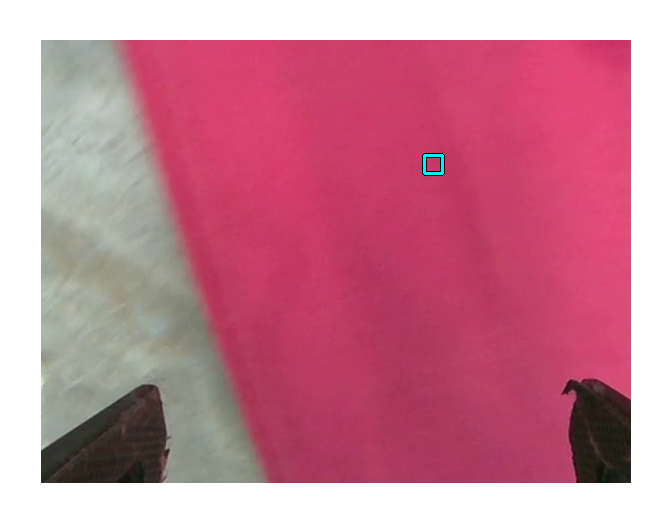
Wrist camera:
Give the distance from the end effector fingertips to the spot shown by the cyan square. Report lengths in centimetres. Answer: 13
